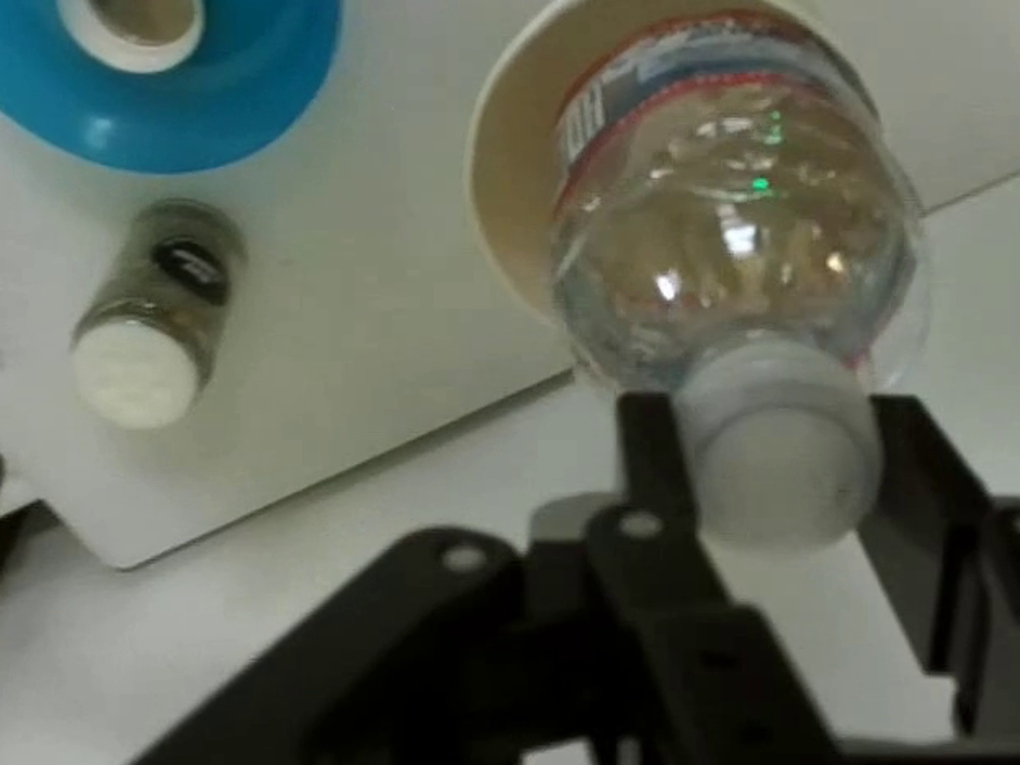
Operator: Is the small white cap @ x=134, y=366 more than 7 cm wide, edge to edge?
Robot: No.
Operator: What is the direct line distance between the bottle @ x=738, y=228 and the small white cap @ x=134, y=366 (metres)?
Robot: The distance is about 0.245 m.
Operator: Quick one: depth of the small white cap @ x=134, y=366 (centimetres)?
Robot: It's about 37.2 cm away.
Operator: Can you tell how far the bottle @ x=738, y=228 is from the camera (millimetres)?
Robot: Around 186 mm.
